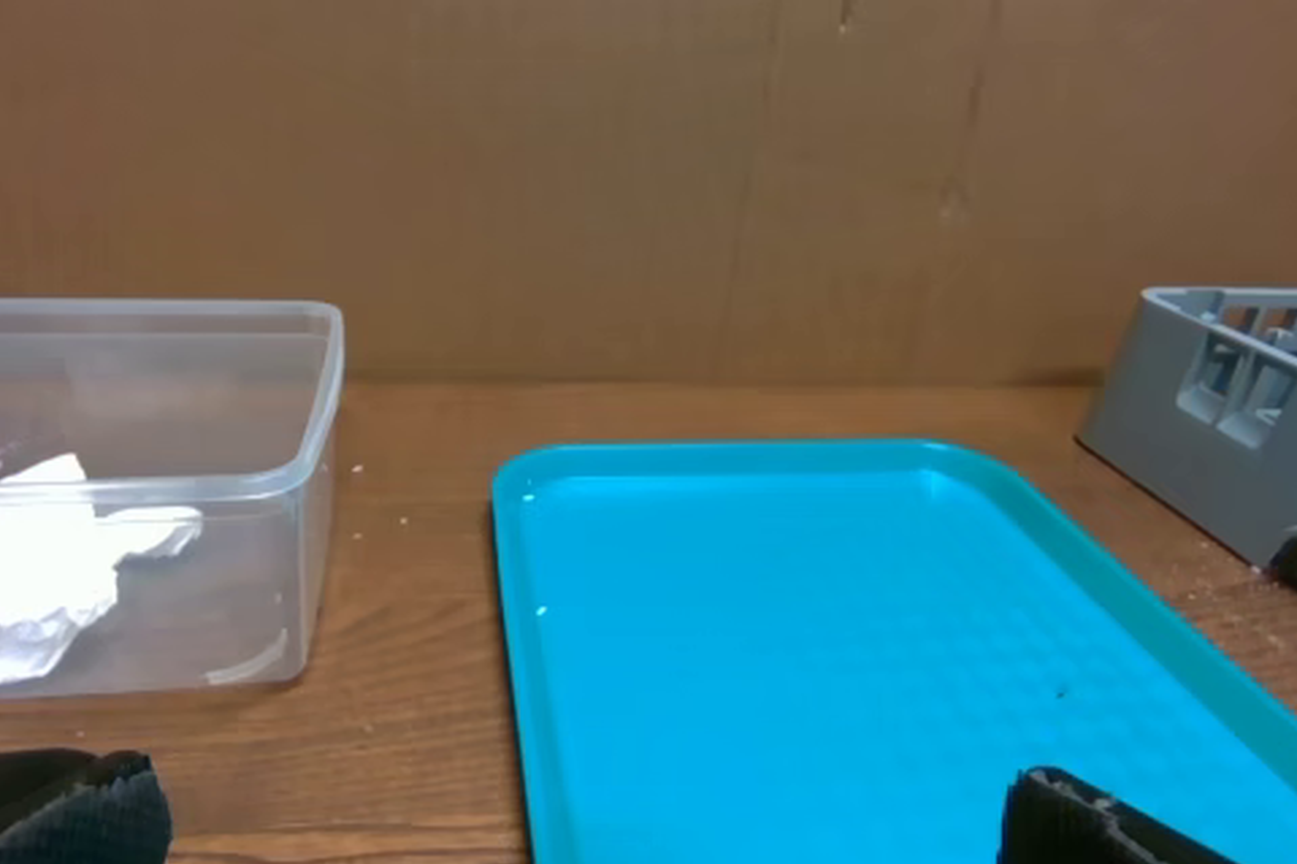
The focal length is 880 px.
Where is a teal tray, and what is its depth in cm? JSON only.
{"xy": [829, 632], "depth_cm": 39.3}
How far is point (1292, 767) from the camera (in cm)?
33.3
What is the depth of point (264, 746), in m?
0.316
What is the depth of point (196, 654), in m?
0.324
